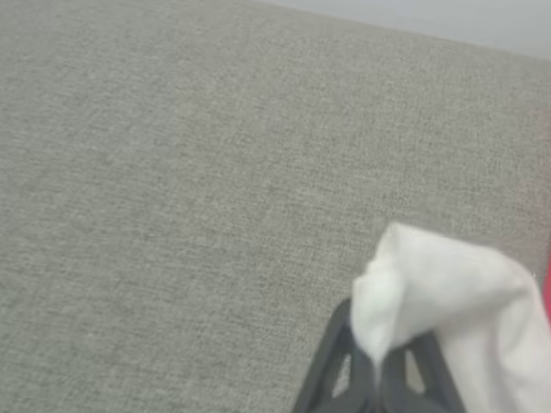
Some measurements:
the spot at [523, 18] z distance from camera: 51 cm
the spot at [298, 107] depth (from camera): 28 cm
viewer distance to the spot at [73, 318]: 19 cm
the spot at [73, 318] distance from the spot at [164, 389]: 4 cm
